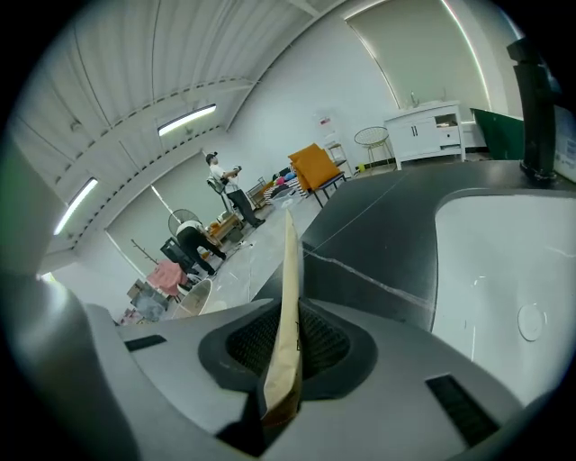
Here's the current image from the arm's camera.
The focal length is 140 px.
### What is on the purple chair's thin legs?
The chair on thin legs is orange-brown, not purple.

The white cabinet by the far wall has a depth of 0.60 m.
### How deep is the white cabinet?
0.60 m

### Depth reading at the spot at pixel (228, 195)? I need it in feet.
8.5

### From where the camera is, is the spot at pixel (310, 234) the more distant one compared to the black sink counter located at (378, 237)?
Yep

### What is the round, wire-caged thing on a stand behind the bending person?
Fan

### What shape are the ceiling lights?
The ceiling lights are long, narrow rectangles.

